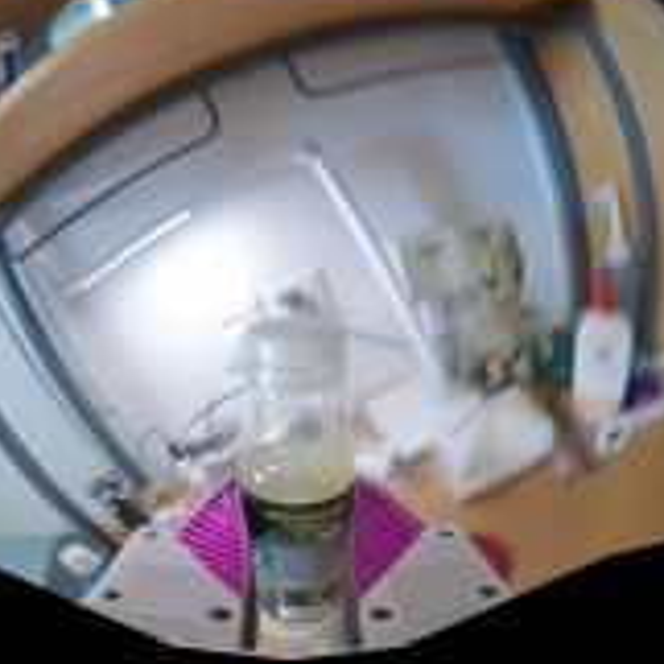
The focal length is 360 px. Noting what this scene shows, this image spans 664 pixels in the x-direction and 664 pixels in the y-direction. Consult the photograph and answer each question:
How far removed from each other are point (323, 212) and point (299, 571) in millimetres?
422

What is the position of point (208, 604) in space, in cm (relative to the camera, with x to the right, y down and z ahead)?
(-2.6, 6.3, 6.1)

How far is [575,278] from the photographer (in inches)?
20.49

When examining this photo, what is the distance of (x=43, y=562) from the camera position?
21.46 inches

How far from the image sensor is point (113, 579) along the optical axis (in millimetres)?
61

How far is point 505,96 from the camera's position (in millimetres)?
420

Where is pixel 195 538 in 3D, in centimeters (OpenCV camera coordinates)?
(-3.9, 6.2, 8.9)

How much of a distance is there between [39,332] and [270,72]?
50.1 centimetres

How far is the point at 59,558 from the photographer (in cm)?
52.0

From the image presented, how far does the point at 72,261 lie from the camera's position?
419mm

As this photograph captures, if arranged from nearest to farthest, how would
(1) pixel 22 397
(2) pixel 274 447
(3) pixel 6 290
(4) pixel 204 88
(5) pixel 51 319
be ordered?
(2) pixel 274 447
(4) pixel 204 88
(3) pixel 6 290
(5) pixel 51 319
(1) pixel 22 397

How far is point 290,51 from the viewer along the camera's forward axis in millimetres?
262

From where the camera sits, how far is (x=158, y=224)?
0.43m

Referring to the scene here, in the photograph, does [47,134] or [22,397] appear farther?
[22,397]

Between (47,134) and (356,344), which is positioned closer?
(47,134)

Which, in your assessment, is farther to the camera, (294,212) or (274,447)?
(294,212)

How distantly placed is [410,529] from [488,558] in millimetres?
289

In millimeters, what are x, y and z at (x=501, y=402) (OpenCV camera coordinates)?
(201, 81, 385)

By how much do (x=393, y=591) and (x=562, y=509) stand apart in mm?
351

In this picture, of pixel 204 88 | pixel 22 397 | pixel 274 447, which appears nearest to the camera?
pixel 274 447

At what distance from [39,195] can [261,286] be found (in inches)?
12.40

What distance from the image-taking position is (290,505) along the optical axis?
10.2 cm

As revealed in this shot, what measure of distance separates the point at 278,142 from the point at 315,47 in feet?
0.53
